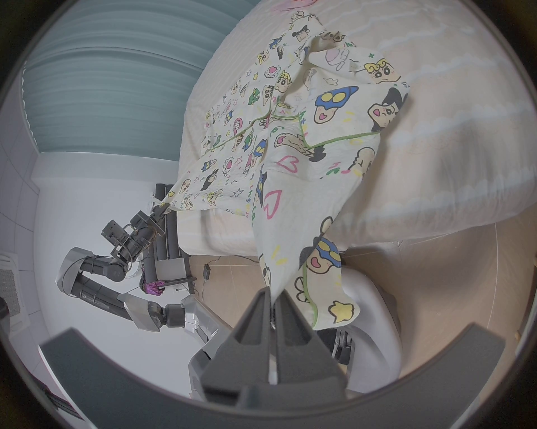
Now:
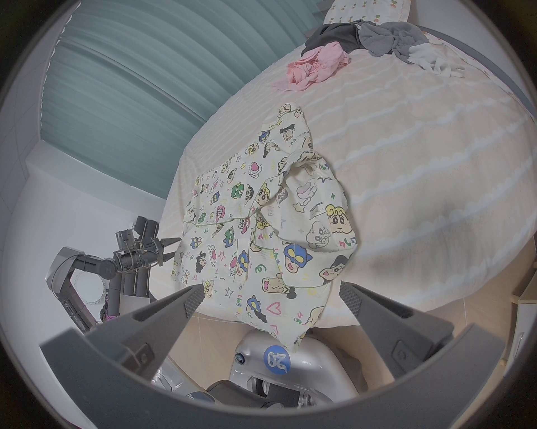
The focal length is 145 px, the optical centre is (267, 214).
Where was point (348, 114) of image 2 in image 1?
[368, 14]
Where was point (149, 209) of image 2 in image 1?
[166, 173]
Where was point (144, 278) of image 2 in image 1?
[174, 240]
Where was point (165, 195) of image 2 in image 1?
[178, 158]
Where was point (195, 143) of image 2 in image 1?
[197, 91]
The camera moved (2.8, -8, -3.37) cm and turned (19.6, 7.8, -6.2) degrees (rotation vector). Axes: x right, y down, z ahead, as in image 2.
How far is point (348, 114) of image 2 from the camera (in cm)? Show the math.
In image 1: (368, 14)
Lens distortion: too large to triangulate
Depth ≈ 24.4 cm
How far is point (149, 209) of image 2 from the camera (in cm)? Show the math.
In image 1: (166, 173)
Lens distortion: too large to triangulate
Depth ≈ 199.1 cm
